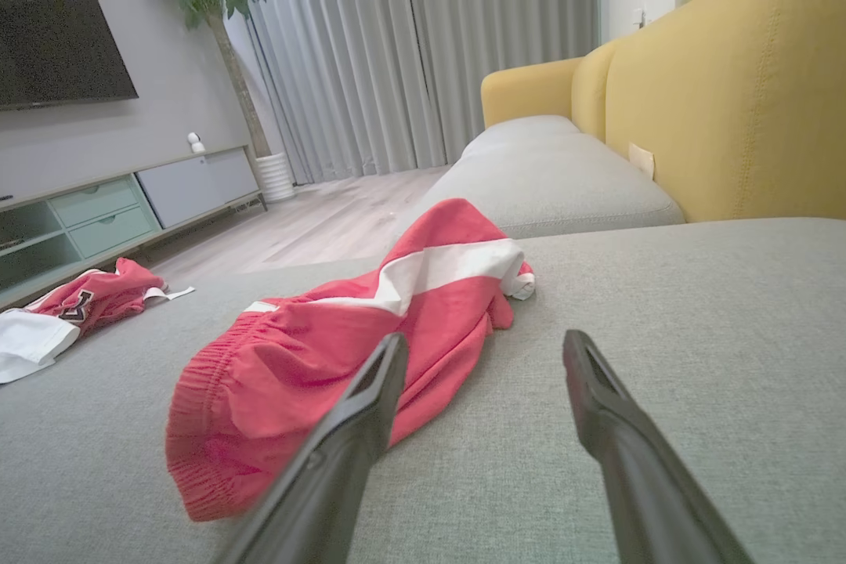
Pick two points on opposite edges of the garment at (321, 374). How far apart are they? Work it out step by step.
Actual size ≈ 24.8 cm
Opposite edges: (167, 458), (525, 264)
Apparent size = √((525 − 167)² + (458 − 264)²) = 407 px
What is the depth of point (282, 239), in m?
2.21
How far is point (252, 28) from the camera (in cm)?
339.3
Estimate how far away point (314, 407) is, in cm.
18.5
